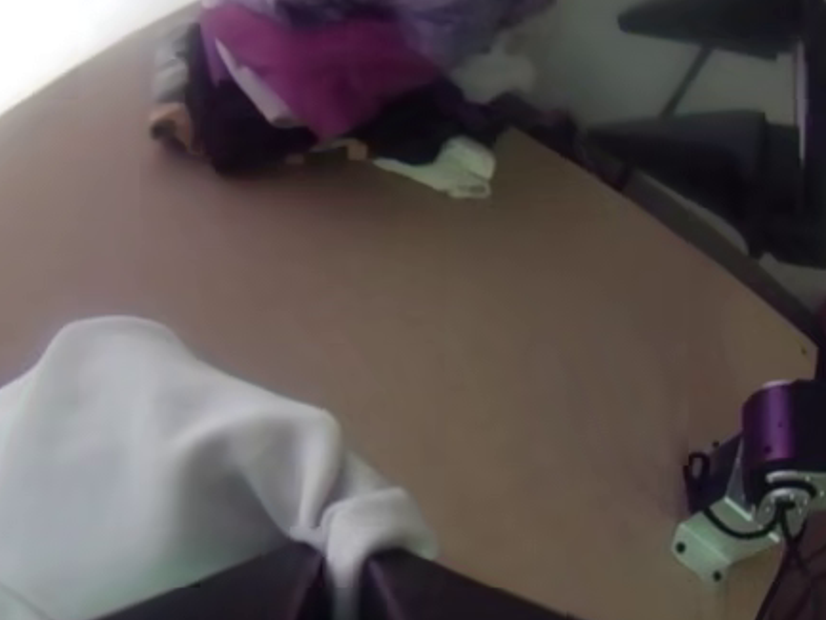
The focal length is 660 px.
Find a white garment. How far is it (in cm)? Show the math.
Pixel: (462, 168)
Edges: (382, 167), (495, 167)
Span in pixels = 495 − 382 = 113 px
Actual span ≈ 9.5 cm
Distance from the camera = focal length × actual span ÷ span in pixels = 660 × 9.5 ÷ 113 = 55.5 cm
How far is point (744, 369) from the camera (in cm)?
50.7
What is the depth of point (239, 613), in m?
0.068
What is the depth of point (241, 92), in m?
0.469
